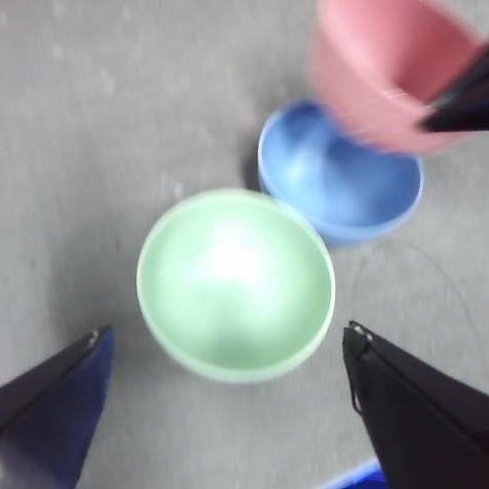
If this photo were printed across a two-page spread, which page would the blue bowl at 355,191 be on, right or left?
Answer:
Right.
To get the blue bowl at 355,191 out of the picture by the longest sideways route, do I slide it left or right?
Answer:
Left.
